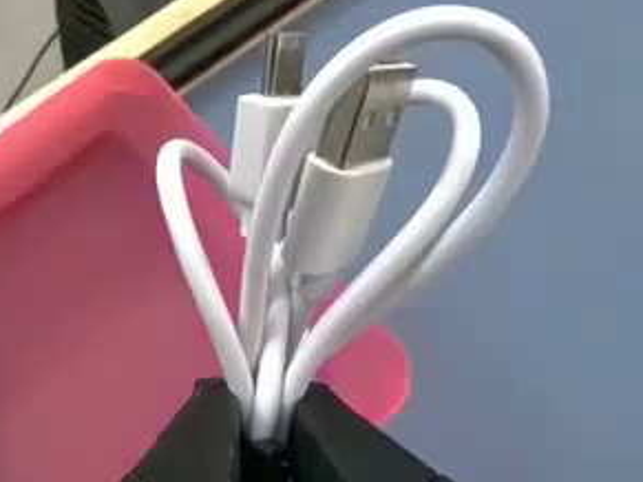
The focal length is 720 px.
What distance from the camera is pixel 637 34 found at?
46.3 centimetres

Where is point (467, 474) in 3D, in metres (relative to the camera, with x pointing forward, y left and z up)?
(0.359, -0.069, -0.114)

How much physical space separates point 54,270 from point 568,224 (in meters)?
0.274

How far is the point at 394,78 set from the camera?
10.0 centimetres

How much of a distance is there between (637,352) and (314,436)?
1.179 feet

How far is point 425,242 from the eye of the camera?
10.1 cm

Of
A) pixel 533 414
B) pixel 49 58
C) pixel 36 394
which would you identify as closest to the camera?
pixel 36 394

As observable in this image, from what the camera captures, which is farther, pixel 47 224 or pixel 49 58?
pixel 49 58

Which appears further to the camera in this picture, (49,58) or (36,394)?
(49,58)

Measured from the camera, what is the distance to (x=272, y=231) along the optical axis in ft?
0.335

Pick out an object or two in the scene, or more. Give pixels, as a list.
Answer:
- white cable [348,193]

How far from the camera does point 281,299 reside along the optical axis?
0.350ft

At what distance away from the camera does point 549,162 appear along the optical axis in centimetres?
42.4

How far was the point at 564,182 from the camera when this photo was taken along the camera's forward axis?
423 millimetres

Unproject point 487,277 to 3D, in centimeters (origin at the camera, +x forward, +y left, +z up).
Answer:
(39.5, -8.4, -2.0)

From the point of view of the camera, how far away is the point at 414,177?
40.4 cm

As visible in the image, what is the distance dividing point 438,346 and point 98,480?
0.181m

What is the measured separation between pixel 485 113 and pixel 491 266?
0.087 meters
